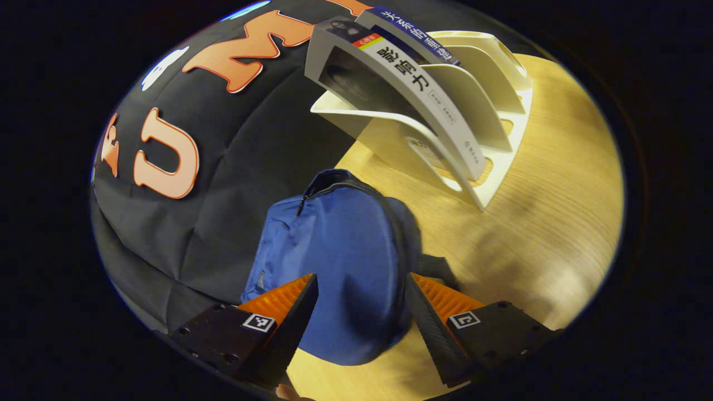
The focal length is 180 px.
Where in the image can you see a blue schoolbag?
[340, 262]

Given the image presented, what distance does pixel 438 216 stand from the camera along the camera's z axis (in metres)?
0.207

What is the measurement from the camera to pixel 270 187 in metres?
0.531

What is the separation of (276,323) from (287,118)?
1.744ft

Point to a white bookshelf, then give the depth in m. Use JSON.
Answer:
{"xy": [478, 117], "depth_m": 0.150}

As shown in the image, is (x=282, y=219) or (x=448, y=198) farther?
(x=282, y=219)

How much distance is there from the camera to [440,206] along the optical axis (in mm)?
213

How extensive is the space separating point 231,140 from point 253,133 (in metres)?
0.071

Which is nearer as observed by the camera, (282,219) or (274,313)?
(274,313)

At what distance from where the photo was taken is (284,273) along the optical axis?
26.2 cm

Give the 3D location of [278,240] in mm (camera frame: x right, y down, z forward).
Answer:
(-154, 86, 329)

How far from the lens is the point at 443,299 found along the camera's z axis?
0.287 ft

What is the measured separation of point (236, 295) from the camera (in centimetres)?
51.6

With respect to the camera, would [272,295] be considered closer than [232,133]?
Yes

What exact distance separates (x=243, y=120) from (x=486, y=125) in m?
0.543

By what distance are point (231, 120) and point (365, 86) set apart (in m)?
0.420

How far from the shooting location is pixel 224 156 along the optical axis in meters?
0.404

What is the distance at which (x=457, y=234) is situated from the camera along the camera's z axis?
6.92 inches

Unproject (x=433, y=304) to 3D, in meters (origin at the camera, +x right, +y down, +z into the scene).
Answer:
(0.047, 0.069, 0.084)
